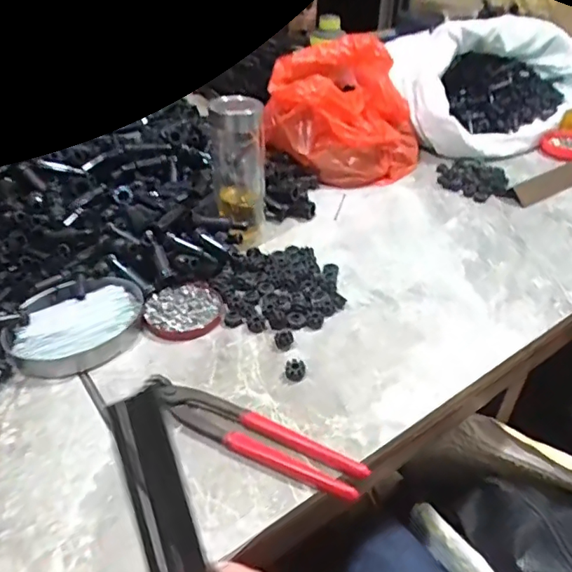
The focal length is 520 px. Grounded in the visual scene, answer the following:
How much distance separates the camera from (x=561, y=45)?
0.94 metres

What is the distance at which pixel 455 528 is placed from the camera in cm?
58.4

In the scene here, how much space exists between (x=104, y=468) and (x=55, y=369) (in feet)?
0.42

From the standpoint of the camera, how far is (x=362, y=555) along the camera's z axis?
0.49m

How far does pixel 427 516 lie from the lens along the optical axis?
1.930ft

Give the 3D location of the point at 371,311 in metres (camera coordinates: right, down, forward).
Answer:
(0.094, 0.028, 0.563)

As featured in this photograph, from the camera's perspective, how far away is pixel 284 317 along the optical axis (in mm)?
533

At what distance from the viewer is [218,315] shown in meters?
0.55

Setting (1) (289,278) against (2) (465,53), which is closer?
(1) (289,278)

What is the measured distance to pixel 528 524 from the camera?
54.7 centimetres

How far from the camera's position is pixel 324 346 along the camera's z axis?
0.51 m

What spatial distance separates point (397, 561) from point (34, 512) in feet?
1.05

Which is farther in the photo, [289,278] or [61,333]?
[289,278]

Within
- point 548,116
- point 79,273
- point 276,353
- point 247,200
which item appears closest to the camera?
point 276,353

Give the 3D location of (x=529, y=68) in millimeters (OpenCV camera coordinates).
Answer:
(467, -418, 990)

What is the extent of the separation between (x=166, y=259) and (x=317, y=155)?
0.31 metres

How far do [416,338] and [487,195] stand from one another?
0.35 meters

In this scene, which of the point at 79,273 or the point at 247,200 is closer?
the point at 79,273

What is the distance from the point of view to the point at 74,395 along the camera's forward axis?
463 millimetres

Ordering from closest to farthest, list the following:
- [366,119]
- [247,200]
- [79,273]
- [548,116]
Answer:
[79,273] → [247,200] → [366,119] → [548,116]

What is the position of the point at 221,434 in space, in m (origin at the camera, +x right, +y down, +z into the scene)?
(-0.052, 0.121, 0.420)

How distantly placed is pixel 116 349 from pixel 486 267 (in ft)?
1.44

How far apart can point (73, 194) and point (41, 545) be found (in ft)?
1.41
